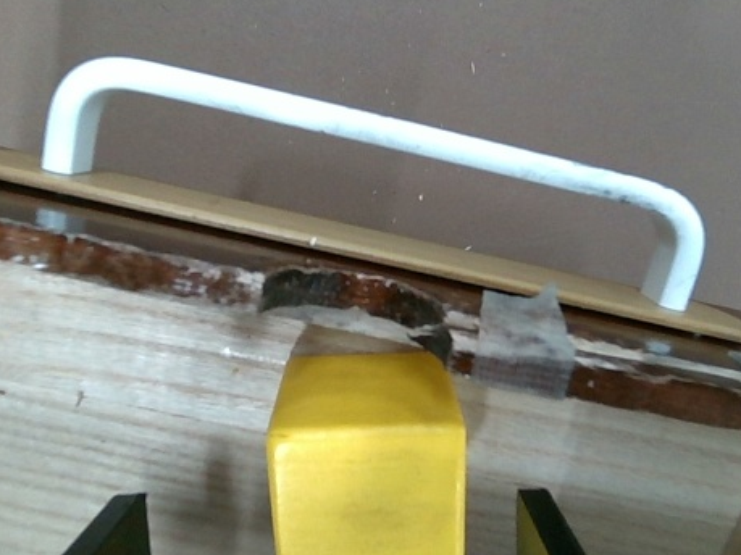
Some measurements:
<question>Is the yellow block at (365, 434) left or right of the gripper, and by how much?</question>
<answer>0.008 m to the right</answer>
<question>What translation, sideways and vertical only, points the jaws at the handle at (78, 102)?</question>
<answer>0.058 m to the left, 0.101 m up</answer>
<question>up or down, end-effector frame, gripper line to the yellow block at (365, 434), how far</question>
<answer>0.025 m up</answer>
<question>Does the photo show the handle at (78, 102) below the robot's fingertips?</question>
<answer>no</answer>
